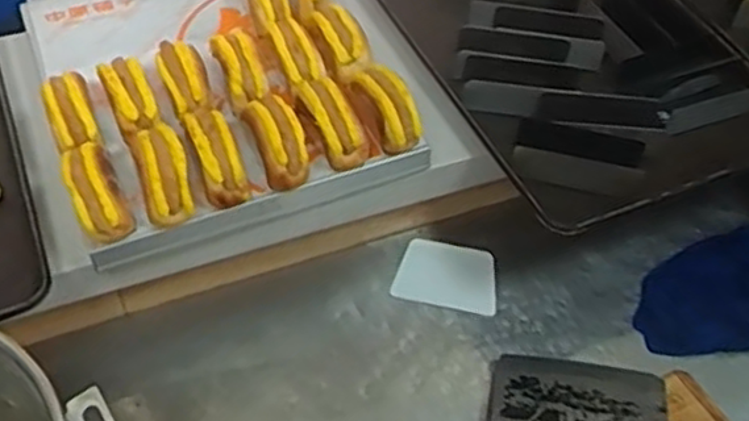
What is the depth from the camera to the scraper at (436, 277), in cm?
104.0
